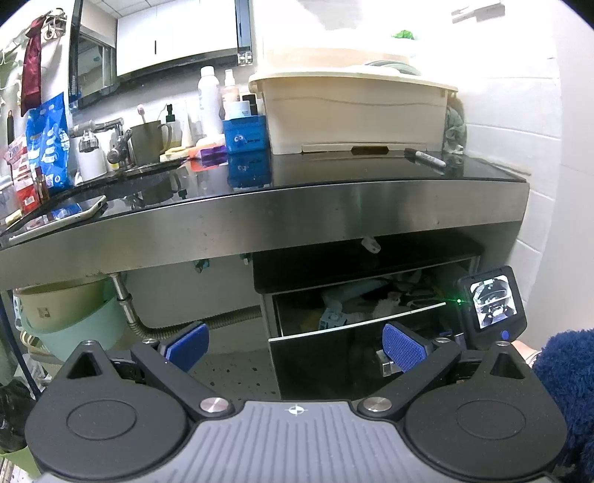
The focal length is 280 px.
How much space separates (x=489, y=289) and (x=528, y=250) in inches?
10.64

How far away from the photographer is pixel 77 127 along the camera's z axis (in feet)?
1.365

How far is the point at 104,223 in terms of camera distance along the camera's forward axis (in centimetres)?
26.8

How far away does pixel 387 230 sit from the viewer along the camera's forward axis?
0.335 m

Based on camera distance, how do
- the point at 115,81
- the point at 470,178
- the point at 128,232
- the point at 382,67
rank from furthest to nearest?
the point at 115,81 → the point at 382,67 → the point at 470,178 → the point at 128,232

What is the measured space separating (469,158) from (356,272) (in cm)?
35.0

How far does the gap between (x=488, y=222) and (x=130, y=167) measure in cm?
82.9

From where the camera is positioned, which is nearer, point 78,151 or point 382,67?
point 382,67

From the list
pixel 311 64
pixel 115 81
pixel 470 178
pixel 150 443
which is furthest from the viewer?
pixel 115 81

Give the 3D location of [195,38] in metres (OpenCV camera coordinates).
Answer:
(-0.290, -0.625, 0.558)

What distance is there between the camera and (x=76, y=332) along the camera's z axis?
0.498 meters

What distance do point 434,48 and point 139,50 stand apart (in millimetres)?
809

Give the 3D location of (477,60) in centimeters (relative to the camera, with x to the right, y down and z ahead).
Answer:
(36.5, -40.0, 35.9)

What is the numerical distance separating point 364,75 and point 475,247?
40.4 cm

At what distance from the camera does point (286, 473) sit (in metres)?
0.039

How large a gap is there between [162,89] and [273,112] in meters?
0.438

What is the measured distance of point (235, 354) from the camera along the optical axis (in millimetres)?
1083

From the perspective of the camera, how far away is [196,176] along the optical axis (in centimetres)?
39.0

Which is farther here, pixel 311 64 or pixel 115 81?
pixel 115 81

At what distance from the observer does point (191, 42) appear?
0.562 m

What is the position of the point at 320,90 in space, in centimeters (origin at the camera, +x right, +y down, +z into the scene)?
(4.0, -29.7, 42.2)

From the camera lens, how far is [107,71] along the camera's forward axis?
537mm

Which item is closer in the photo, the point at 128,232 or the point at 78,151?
the point at 128,232
